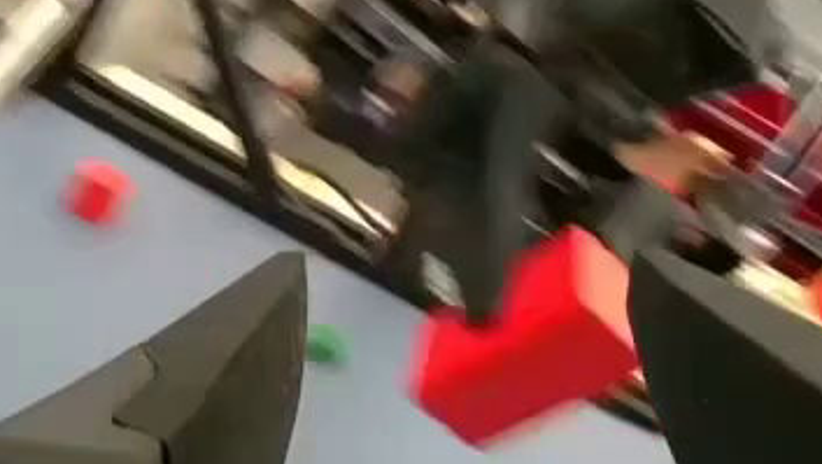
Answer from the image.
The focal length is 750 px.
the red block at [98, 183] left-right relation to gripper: left
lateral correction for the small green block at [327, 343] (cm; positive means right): -5.6
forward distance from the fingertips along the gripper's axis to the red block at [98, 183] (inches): 14.4
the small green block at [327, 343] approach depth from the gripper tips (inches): 13.0
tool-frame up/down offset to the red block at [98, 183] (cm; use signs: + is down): 14.2
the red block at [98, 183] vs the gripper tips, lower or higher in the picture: higher
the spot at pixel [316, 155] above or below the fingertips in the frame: above
